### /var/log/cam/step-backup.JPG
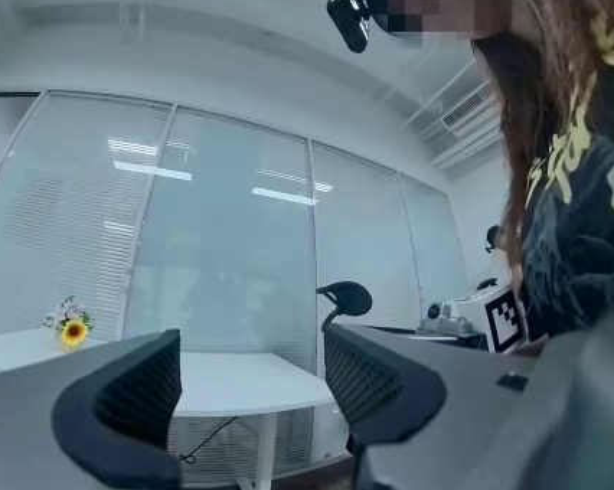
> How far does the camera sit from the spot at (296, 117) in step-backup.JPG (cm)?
Roughly 158 centimeters
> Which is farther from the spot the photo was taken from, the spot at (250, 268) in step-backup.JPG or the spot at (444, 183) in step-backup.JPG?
The spot at (444, 183) in step-backup.JPG
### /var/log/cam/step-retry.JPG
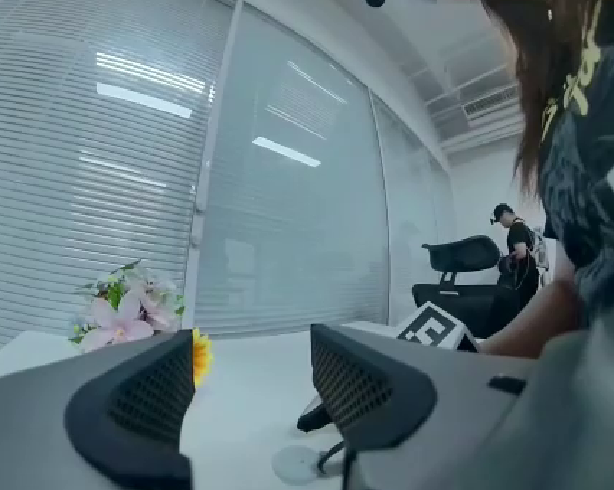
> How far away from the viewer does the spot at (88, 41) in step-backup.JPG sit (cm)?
Roughly 71 centimeters
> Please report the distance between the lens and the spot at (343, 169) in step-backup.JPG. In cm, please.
Roughly 172 centimeters
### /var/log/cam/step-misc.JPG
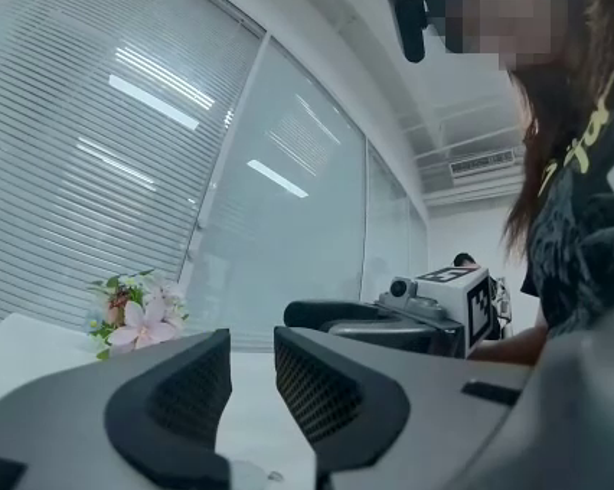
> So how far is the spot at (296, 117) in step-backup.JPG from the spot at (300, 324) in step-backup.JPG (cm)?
Roughly 151 centimeters
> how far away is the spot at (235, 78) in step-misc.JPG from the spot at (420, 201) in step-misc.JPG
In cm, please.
Roughly 278 centimeters
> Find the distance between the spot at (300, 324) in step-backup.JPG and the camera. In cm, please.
Roughly 126 centimeters
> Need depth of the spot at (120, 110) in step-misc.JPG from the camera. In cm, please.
Roughly 42 centimeters
